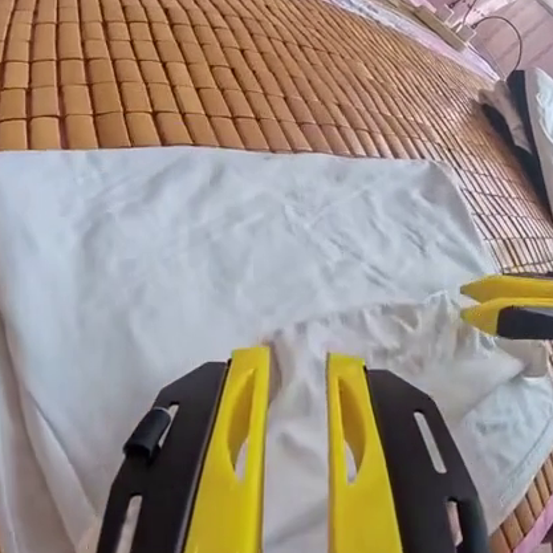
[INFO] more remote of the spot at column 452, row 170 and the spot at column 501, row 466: the spot at column 452, row 170
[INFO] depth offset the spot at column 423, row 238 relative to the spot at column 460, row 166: -0.148 metres
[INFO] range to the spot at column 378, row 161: 0.376 metres
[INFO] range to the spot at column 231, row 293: 0.224 metres
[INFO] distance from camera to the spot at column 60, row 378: 0.158 metres
